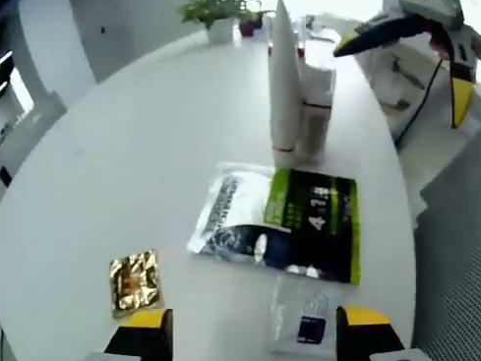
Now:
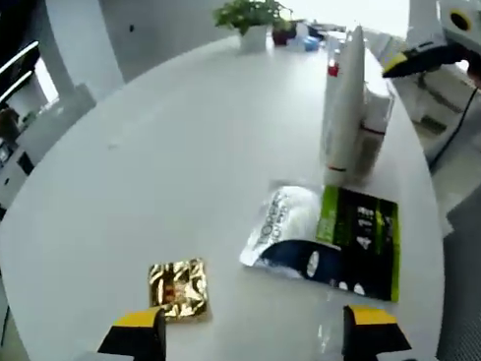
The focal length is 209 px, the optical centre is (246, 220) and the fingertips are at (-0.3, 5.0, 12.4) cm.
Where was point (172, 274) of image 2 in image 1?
[129, 267]
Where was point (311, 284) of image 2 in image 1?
[260, 269]
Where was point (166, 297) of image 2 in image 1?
[124, 289]
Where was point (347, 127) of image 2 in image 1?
[288, 104]
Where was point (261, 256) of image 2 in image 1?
[208, 243]
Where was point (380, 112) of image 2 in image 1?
[322, 85]
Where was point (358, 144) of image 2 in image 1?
[303, 121]
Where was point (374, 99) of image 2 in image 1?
[314, 73]
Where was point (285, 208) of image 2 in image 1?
[233, 193]
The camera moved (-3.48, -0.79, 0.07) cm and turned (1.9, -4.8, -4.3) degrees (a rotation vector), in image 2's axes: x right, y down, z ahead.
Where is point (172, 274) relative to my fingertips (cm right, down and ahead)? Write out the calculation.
Same point in image 1: (129, 267)
Lens distortion: too large to triangulate
Estimated depth ≈ 19.5 cm
Right of the camera ≈ -7.4 cm
Down from the camera ≈ 5.5 cm
From the fingertips = (right, down, depth) − fingertips = (-7.4, 5.5, 19.5) − (-0.3, 5.0, 12.4) = (-7.1, 0.5, 7.1) cm
Between the fingers? no
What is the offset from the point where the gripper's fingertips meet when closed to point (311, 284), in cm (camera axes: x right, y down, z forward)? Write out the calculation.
Same point in image 1: (260, 269)
Lens distortion: too large to triangulate
Estimated depth ≈ 17.4 cm
Right of the camera ≈ 5.8 cm
Down from the camera ≈ 5.7 cm
From the fingertips = (right, down, depth) − fingertips = (5.8, 5.7, 17.4) − (-0.3, 5.0, 12.4) = (6.1, 0.7, 5.0) cm
Between the fingers? no
